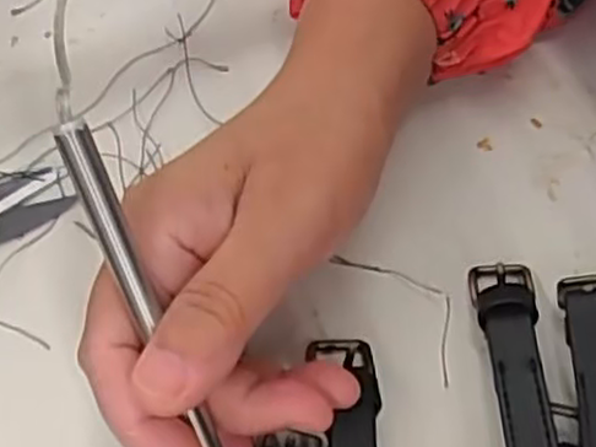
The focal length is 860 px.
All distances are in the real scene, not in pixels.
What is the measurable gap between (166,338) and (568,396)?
143mm

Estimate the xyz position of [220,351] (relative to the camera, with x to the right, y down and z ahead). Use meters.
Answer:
(-0.020, 0.033, 0.222)

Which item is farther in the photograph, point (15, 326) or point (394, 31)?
point (15, 326)

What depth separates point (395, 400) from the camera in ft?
0.96

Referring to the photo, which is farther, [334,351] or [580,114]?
[580,114]

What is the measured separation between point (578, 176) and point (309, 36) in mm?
122

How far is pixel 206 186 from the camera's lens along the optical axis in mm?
234

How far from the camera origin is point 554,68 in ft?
1.13

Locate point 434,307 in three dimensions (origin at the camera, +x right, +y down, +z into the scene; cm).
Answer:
(4.8, 2.9, 30.4)

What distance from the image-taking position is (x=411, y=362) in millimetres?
297

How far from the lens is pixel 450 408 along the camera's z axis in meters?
0.29

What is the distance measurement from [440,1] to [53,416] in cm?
19.0

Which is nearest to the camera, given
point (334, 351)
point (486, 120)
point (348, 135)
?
point (348, 135)

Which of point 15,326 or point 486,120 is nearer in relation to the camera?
point 15,326

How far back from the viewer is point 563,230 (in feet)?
1.03

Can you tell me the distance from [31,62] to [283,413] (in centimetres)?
17.9

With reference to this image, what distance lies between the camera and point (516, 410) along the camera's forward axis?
0.890ft

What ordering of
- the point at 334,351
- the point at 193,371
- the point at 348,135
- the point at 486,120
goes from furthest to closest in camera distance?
the point at 486,120, the point at 334,351, the point at 348,135, the point at 193,371

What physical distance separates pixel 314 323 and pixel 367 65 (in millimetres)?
93

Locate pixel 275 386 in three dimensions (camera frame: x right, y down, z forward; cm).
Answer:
(-0.6, 4.6, 24.8)

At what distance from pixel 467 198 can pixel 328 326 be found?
0.239 ft

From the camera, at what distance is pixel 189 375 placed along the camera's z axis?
0.722 ft

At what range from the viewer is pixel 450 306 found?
304 mm
